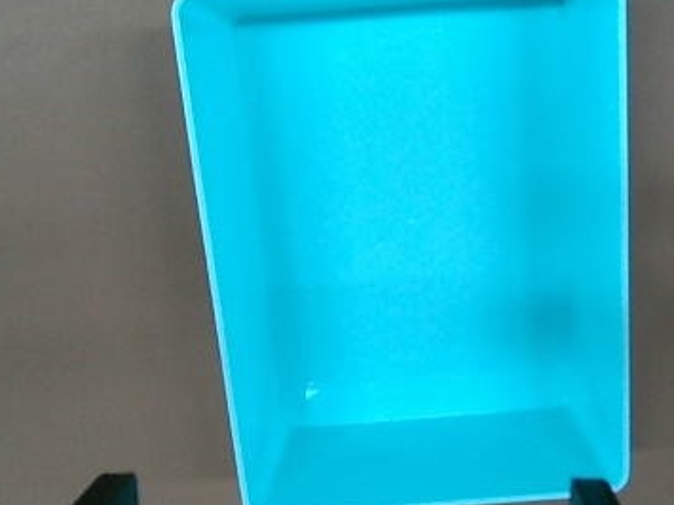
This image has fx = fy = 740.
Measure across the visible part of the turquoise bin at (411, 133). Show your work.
Real size ≈ 21.4 cm
Edge pixels: (207, 256), (627, 221)
Apparent size = √((627 − 207)² + (256 − 221)²) = 421 px
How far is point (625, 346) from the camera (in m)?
0.38
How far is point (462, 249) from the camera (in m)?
0.46
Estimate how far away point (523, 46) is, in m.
0.43
